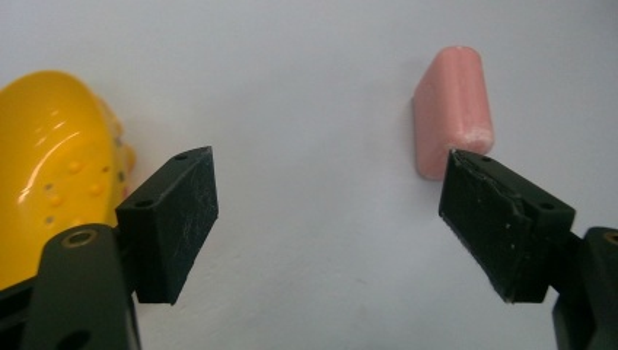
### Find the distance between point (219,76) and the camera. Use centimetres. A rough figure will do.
25 cm, roughly.

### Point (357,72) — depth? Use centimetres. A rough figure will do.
The depth is 26 cm.

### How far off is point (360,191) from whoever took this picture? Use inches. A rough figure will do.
Around 9 in.

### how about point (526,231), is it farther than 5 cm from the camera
yep

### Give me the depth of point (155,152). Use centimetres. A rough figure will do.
Looks like 22 cm.

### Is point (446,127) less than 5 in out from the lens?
nope

